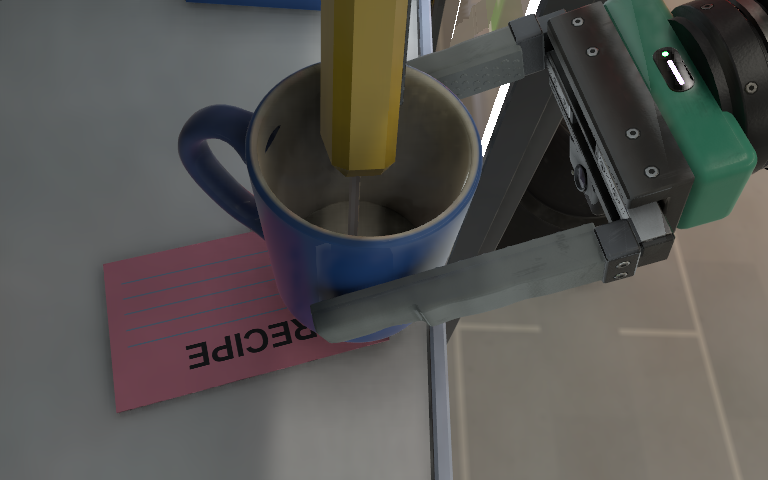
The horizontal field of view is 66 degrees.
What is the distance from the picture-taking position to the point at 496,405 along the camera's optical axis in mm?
1261

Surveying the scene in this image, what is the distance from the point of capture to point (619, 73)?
7.84 inches

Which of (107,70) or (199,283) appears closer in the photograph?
(199,283)

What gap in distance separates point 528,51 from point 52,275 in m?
0.25

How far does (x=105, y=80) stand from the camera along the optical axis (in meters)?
0.35

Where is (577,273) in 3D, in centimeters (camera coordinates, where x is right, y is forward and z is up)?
(6.2, 18.9, -1.1)

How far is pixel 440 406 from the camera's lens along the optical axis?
0.27 m

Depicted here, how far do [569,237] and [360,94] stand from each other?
0.08 meters

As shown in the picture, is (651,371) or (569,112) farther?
(651,371)

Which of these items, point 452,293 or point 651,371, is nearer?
point 452,293

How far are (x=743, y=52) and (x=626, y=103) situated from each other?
35 mm

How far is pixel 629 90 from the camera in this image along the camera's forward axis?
7.69 inches

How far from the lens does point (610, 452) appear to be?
123.1 cm

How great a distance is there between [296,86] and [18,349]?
0.18m

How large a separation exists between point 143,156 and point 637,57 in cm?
25.7

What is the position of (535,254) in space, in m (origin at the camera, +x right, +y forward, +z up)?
(0.049, 0.190, -0.005)

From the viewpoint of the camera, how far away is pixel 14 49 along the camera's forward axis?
0.36 meters

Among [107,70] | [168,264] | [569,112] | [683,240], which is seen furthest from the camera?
[683,240]

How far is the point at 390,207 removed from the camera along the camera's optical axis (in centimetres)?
28.8

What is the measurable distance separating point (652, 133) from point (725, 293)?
1.47 m

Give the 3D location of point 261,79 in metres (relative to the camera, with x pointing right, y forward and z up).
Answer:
(-0.076, 0.363, 0.099)

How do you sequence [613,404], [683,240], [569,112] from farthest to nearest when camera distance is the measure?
[683,240]
[613,404]
[569,112]

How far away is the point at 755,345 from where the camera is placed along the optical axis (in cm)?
137.4
